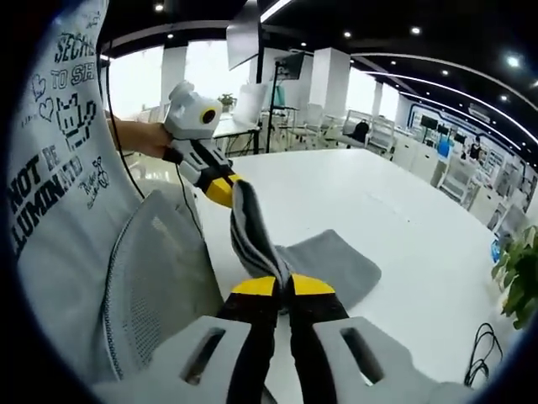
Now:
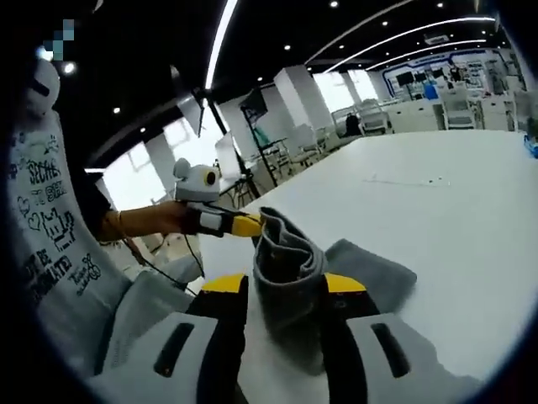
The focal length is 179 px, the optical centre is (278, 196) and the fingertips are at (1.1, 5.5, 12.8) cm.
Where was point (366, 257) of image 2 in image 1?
[347, 248]
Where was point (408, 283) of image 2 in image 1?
[375, 276]
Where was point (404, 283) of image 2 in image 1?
[372, 275]
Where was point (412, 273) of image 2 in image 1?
[379, 270]
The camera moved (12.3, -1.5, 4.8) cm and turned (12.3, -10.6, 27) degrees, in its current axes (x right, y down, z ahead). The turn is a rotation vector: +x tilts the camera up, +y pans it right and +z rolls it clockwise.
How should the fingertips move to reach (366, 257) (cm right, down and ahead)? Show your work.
Same point in image 1: (347, 248)
Lens distortion: significant, but it mostly cancels in the depth
With the camera's turn undone = (347, 248) rotated by (-12.3, 10.6, -27) degrees = (424, 246)
Parallax in x = 424 - 366 = 58 px
Pixels from centre = 424 - 278 = 146 px
Depth = (focal length · move right - pixels from centre · move ahead) / parallax = (179 · 12.3 - 146 · 4.8) / 58 = (2201.7 - 700.8) / 58 = 1500.9 / 58 = 25.9 cm
Right of the camera ≈ 14.7 cm
Down from the camera ≈ 10.0 cm
Offset = (right, down, depth) - fingertips = (14.7, 10.0, 25.9) - (1.1, 5.5, 12.8) = (13.6, 4.5, 13.1) cm
Between the fingers? no
